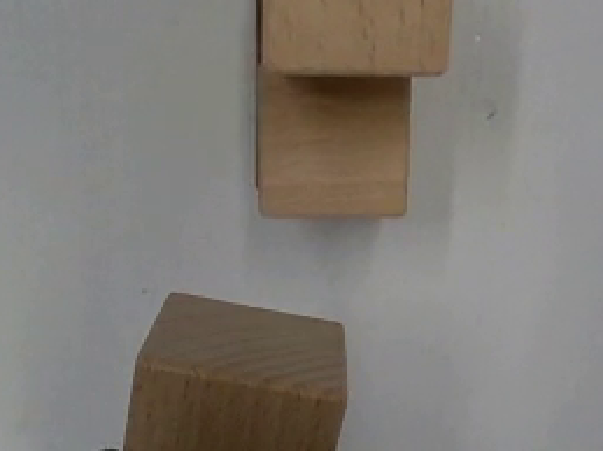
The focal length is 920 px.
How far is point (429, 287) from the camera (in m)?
0.23
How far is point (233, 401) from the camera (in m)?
0.13
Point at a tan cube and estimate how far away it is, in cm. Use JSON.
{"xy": [236, 421], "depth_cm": 13.0}
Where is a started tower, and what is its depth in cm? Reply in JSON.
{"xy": [359, 40], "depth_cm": 14.3}
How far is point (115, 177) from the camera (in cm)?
23.0
